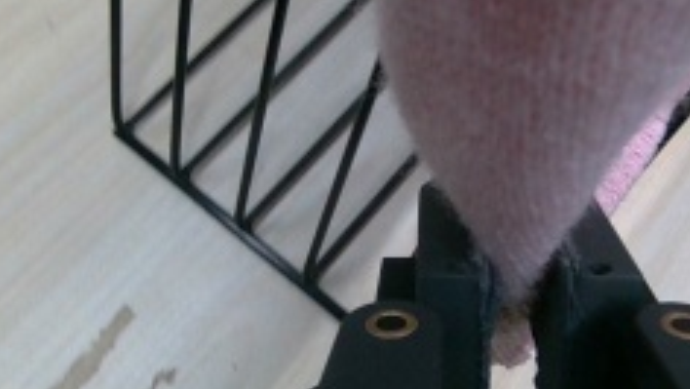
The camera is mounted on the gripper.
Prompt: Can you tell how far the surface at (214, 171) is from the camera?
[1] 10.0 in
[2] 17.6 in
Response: 1

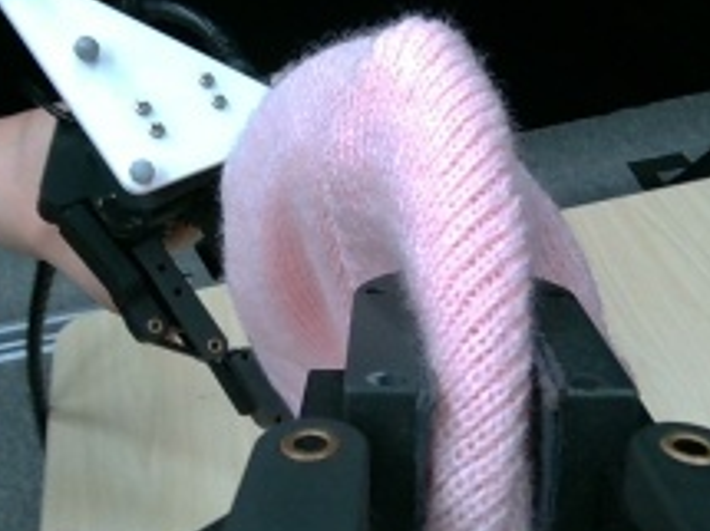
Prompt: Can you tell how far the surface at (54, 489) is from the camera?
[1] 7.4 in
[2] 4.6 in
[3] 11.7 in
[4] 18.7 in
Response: 4

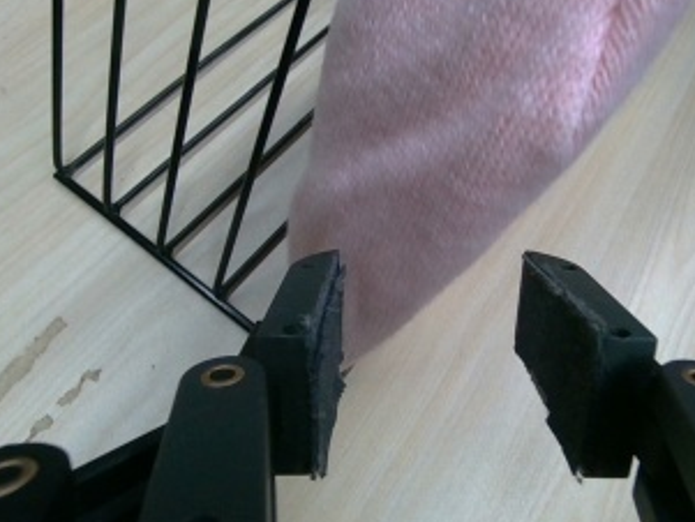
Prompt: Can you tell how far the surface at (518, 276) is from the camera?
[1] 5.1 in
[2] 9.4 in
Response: 2

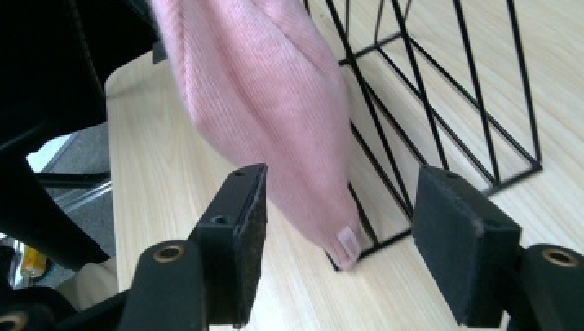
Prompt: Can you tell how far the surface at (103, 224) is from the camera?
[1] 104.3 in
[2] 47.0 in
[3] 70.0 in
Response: 2

